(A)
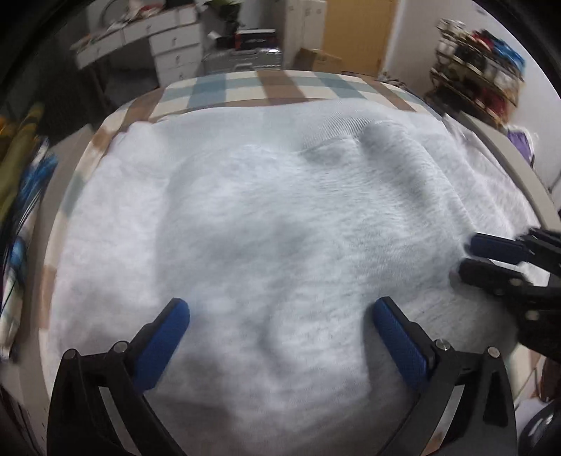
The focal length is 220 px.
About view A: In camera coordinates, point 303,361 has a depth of 0.100 m.
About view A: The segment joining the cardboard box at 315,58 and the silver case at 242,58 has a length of 0.423 m.
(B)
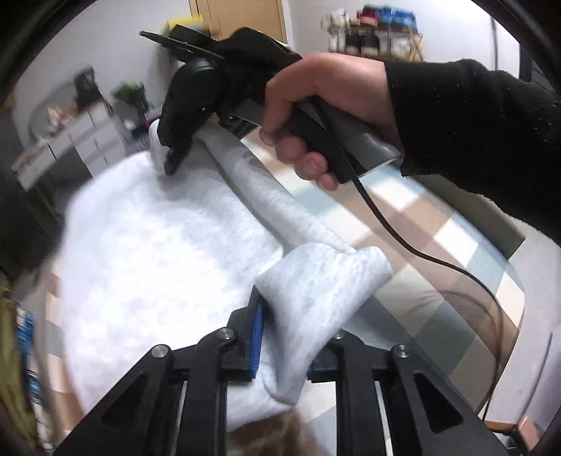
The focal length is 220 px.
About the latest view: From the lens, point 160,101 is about 1.345 m away.
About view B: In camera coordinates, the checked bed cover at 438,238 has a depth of 0.224 m.
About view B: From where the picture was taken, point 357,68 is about 0.069 m away.
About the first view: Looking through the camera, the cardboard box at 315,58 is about 0.911 m away.
